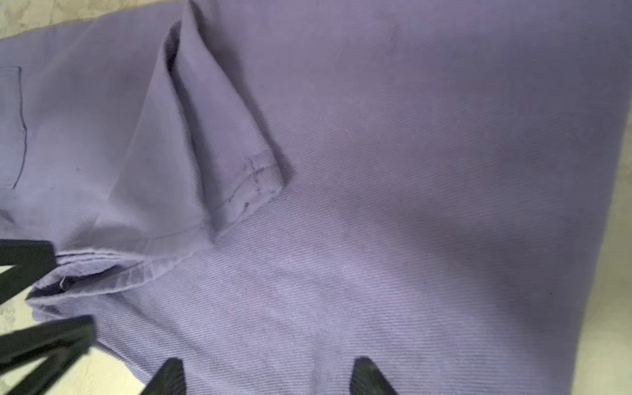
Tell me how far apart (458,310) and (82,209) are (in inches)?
11.60

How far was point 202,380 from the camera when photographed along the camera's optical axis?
7.36 inches

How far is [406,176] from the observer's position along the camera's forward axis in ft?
0.535

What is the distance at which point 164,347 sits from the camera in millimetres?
198

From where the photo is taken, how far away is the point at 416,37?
0.522ft

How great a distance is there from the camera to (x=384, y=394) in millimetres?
80

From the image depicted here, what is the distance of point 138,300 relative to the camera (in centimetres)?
21.1

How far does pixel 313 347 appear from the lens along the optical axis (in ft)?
0.571

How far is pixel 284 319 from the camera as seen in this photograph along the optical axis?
0.178 metres

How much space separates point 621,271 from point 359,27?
0.142 meters

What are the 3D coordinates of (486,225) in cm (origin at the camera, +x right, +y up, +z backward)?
(7.2, -1.1, -15.3)

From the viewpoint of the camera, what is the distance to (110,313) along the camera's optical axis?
0.700 feet

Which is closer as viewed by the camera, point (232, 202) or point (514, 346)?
point (514, 346)

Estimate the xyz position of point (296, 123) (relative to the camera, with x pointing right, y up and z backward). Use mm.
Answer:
(-12, 37, -174)

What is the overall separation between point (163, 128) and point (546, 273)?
20.7 centimetres

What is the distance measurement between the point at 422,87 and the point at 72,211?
29.9 centimetres

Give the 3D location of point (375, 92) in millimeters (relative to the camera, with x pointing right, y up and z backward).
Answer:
(28, 48, -165)

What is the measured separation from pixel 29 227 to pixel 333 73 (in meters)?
0.329

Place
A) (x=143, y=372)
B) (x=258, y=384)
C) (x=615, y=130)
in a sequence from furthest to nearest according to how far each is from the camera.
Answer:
(x=143, y=372) > (x=258, y=384) > (x=615, y=130)

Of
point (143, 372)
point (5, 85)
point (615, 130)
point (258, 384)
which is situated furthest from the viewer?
point (5, 85)

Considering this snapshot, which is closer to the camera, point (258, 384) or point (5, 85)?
point (258, 384)

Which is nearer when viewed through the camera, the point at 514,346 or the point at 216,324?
the point at 514,346
